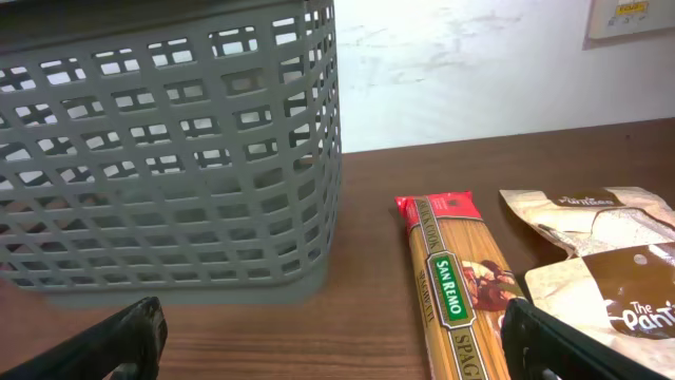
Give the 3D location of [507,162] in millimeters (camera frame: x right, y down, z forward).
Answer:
(259, -41, 510)

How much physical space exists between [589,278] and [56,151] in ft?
1.29

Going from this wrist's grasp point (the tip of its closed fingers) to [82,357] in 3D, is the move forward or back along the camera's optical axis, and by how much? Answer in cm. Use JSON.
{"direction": "back", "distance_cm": 3.0}

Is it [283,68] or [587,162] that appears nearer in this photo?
[283,68]

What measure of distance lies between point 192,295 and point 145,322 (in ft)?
0.90

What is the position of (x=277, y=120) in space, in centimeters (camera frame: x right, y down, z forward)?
(-3.7, -4.4, 22.3)

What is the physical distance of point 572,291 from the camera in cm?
25.1

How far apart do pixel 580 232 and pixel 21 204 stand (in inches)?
19.86

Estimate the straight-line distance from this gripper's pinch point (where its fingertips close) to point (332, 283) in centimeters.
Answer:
26.0

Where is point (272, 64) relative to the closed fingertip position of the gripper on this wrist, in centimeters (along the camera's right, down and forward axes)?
(-3.7, -10.9, 11.0)

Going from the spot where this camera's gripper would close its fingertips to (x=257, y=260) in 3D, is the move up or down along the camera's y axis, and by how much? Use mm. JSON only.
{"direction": "down", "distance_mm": 25}

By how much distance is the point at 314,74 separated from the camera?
0.796 feet

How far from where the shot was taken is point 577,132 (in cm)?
55.9

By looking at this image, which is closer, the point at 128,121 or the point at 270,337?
the point at 128,121

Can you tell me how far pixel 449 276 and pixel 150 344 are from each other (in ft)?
0.81

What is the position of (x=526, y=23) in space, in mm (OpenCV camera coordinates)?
(286, -246, 505)

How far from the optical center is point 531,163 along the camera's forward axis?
1.628ft

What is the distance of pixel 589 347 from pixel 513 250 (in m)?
0.31

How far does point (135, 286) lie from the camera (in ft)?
1.08

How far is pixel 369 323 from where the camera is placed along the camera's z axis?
0.979 ft

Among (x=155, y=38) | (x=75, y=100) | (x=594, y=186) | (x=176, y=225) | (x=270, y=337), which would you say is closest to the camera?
(x=155, y=38)

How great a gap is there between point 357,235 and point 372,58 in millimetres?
296

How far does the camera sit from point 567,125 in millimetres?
577

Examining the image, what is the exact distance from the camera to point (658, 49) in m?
0.51

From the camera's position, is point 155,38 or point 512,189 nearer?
point 155,38

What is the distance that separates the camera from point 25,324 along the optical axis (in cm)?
36.3

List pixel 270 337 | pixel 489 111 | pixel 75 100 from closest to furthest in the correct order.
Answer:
1. pixel 75 100
2. pixel 270 337
3. pixel 489 111
